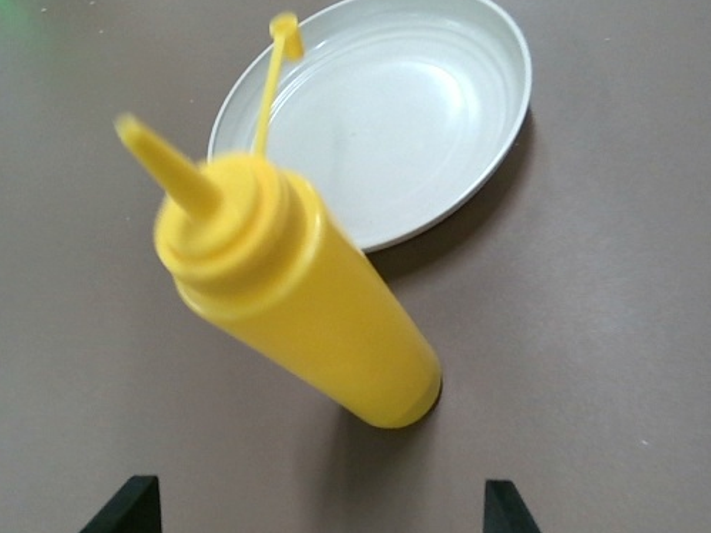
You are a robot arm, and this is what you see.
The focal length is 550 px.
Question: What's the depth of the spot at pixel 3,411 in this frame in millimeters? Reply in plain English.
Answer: The photo places the spot at pixel 3,411 at a depth of 351 mm.

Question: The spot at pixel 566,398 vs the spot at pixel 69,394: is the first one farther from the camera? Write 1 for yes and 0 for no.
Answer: 0

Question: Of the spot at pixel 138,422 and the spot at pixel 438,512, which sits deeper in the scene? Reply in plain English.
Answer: Checking the spot at pixel 138,422 against the spot at pixel 438,512, the farther from the camera turns out to be the spot at pixel 138,422.

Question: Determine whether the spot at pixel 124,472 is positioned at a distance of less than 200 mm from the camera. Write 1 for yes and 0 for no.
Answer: 0

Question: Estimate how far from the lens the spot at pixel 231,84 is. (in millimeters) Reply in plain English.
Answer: From where the picture was taken, the spot at pixel 231,84 is about 424 mm away.

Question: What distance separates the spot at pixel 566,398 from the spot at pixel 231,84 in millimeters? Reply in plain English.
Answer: The estimated distance from the spot at pixel 231,84 to the spot at pixel 566,398 is 329 mm.

